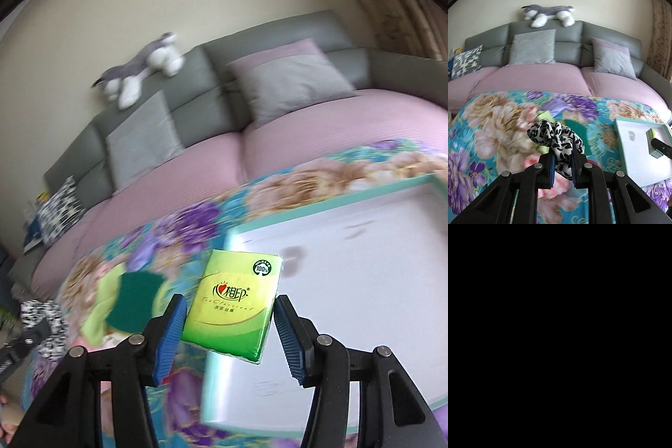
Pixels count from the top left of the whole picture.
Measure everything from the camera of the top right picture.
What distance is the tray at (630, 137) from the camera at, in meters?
Maybe 0.283 meters.

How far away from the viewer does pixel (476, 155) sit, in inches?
That's 7.9 inches.

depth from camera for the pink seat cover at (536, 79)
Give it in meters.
0.548 meters from the camera.

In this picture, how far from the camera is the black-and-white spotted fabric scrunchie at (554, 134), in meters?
About 0.100 meters from the camera.

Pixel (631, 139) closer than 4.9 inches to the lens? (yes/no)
no

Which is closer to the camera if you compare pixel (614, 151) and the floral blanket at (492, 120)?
That's pixel (614, 151).

